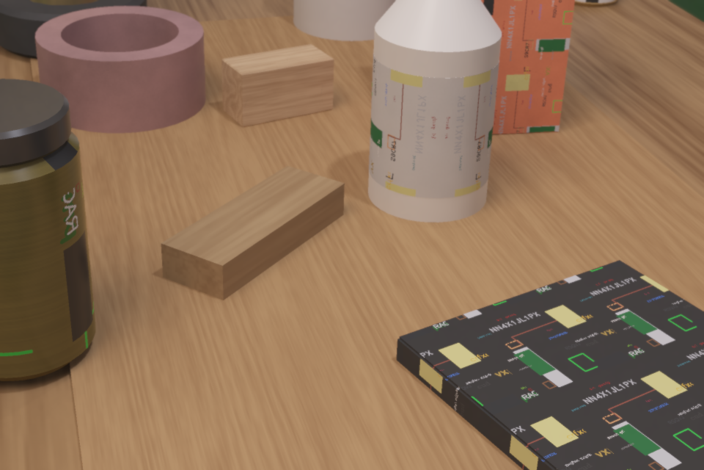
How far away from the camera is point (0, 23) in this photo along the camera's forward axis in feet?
2.806

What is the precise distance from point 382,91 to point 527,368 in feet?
0.628

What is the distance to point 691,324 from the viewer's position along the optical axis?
54.7 centimetres

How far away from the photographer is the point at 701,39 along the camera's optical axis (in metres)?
0.945

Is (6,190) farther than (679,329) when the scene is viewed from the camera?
No

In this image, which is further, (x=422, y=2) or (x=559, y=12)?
(x=559, y=12)

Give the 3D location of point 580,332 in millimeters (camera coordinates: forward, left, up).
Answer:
(539, -104, -44)

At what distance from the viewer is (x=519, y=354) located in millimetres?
522

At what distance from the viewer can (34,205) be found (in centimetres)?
47.4

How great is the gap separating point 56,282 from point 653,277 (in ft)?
0.987

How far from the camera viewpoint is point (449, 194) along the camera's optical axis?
2.124 ft

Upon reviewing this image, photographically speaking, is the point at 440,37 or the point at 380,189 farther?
the point at 380,189

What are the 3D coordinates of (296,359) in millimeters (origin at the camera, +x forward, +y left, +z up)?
(535, 25, -56)

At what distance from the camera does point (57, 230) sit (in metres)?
0.487

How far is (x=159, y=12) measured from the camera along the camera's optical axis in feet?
2.652

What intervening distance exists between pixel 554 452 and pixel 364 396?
0.296ft

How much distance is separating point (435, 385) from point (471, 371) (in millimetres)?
17
